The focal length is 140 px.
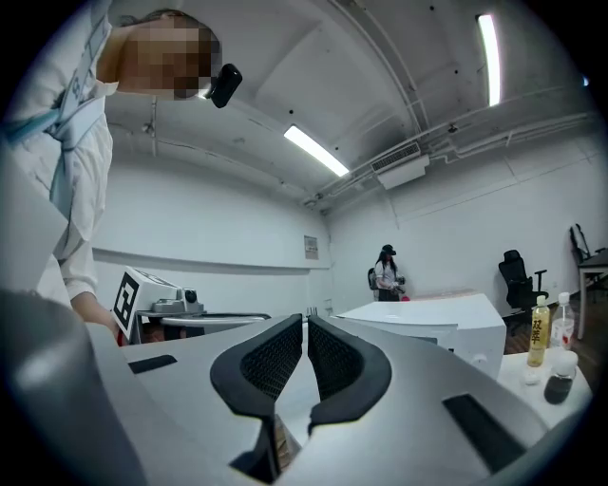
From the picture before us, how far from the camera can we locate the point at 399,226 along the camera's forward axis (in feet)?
8.36

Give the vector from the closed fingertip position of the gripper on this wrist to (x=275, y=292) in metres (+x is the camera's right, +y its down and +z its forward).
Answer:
(-0.538, 0.806, 2.417)

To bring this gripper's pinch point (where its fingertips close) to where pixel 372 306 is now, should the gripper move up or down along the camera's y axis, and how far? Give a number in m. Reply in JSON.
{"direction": "down", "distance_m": 0.188}

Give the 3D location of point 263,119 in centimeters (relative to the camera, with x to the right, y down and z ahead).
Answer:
(-55.2, -169.4, 151.8)

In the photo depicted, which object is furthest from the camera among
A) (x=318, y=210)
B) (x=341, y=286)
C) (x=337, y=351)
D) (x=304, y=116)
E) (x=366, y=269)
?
(x=318, y=210)

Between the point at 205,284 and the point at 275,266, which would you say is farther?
the point at 275,266

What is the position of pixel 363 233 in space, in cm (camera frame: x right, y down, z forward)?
(131.0, -28.5, 309.5)

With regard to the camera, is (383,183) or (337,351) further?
(383,183)

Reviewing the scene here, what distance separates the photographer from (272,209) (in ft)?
9.20

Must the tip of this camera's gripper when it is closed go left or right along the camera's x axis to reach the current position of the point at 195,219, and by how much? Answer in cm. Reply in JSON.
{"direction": "left", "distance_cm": 162.7}

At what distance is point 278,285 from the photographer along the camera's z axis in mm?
2610

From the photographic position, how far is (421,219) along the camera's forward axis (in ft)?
7.39

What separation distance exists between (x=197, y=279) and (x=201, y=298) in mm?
279

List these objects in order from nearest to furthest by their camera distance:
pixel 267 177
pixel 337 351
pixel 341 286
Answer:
pixel 337 351, pixel 267 177, pixel 341 286

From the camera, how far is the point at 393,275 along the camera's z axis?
2.00 metres

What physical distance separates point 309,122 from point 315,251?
8.423 feet

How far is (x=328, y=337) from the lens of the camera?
0.08 meters

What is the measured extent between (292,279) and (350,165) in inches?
104.17

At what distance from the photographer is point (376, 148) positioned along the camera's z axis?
2.29m

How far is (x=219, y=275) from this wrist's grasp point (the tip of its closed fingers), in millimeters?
2298

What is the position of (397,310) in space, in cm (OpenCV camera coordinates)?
(29.3, 20.6, 38.8)

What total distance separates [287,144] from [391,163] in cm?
176.8

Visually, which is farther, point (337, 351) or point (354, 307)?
point (354, 307)

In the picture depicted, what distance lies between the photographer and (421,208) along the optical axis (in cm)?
226.0

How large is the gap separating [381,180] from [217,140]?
2.91 meters

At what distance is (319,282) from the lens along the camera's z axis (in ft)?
10.81

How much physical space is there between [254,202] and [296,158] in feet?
3.75
